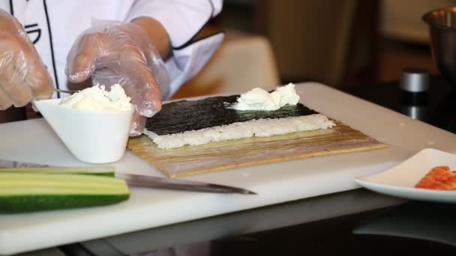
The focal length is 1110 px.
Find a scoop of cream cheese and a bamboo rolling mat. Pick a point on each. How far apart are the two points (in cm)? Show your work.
Scoop of cream cheese: at (99, 99), depth: about 105.1 cm
Bamboo rolling mat: at (251, 150), depth: about 108.2 cm
Offset in the image plane: about 15.3 cm
Depth offset = 108.2 - 105.1 = 3.1 cm
Straight-line distance = sqrt(offset in the image plane^2 + depth offset^2) = sqrt(15.3^2 + 3.1^2) = 15.6 cm
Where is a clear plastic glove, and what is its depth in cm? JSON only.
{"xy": [121, 66], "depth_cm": 118.8}
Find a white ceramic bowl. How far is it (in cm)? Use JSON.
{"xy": [88, 130], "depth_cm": 104.4}
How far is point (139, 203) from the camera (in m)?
0.975
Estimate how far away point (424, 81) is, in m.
1.364
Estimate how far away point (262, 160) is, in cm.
105.7
